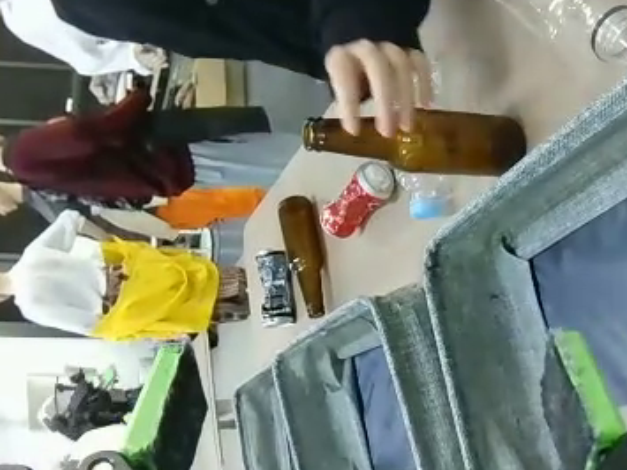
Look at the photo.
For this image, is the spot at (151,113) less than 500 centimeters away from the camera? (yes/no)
yes

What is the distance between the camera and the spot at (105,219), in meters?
approx. 2.921 meters

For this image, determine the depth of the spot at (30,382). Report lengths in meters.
approx. 5.295 meters

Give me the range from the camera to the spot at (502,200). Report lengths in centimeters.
approx. 44.7 centimeters

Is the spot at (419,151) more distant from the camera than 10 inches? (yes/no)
yes

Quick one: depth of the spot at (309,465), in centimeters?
approx. 79.2 centimeters

